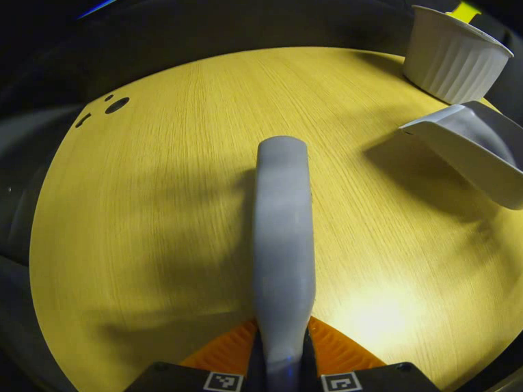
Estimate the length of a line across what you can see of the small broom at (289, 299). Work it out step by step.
Physical size ≈ 3.3 cm
Edge pixels: (254, 299), (314, 299)
Apparent size = 314 − 254 = 60 px
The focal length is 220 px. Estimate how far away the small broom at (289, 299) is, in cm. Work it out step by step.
Distance = focal length × physical size ÷ apparent size = 220 × 3.3 ÷ 60 = 12.1 cm
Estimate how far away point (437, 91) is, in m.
0.266
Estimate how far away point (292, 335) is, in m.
0.104
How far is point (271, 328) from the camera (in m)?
0.105
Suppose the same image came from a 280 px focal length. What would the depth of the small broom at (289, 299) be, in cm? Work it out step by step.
Distance = focal length × physical size ÷ apparent size = 280 × 3.3 ÷ 60 = 15.4 cm
